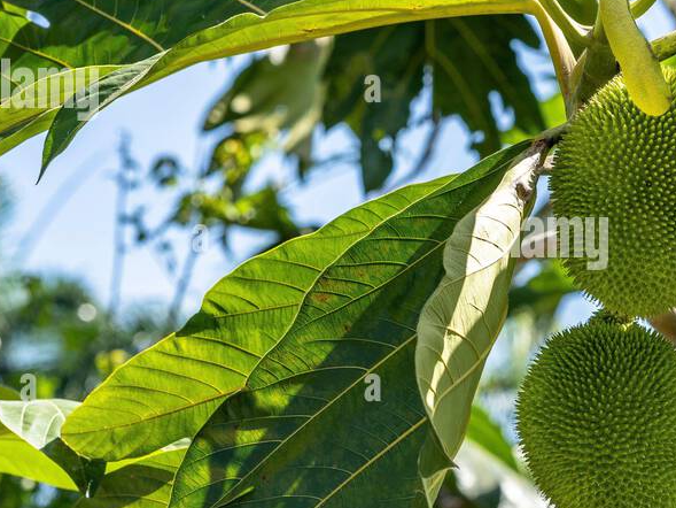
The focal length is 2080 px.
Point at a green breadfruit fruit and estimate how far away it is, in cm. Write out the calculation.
Location: (651, 197)
Edges: (639, 314), (666, 71)
Span in pixels = √((666 − 639)² + (314 − 71)²) = 244 px
Real span ≈ 14.0 cm
Distance from the camera = focal length × real span ÷ span in pixels = 2080 × 14.0 ÷ 244 = 119.3 cm
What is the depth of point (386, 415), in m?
1.19
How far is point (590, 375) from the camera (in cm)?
122.8
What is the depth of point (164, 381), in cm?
126.5
